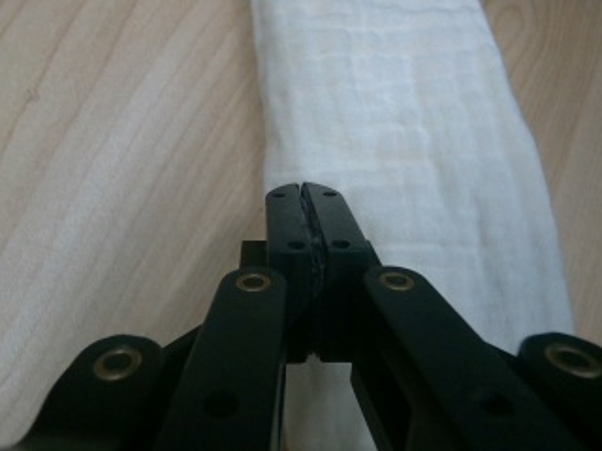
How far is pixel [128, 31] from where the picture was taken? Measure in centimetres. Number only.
12.2
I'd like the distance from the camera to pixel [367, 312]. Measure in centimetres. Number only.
7.4
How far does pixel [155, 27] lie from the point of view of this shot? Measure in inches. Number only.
4.9
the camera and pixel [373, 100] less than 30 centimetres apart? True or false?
true
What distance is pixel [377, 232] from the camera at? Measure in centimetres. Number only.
10.3
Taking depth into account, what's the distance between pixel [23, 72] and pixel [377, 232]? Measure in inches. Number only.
4.4
